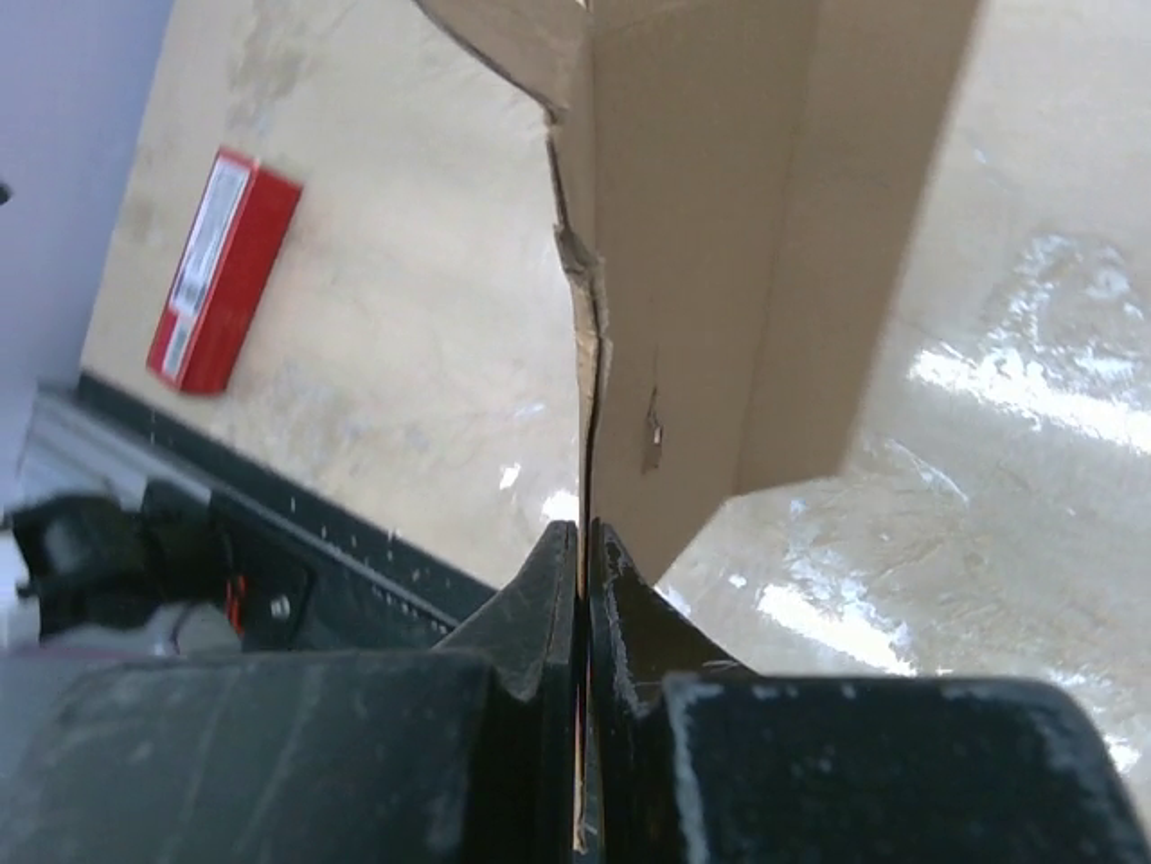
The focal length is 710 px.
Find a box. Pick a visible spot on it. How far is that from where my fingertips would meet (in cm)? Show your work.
Where the fingertips would meet: at (583, 528), depth ≈ 14.9 cm
Box: at (245, 211), depth ≈ 52.1 cm
Ahead = object depth − fingertip depth = 52.1 − 14.9 = 37.2 cm
Right of the fingertips ≈ -25.4 cm
Down from the fingertips ≈ -19.0 cm
Straight-line distance = √(ahead² + right² + down²) = √(37.2² + (-25.4)² + (-19.0)²) = 48.9 cm
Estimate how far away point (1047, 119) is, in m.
0.342
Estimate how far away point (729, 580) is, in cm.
40.1
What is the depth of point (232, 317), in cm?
55.1
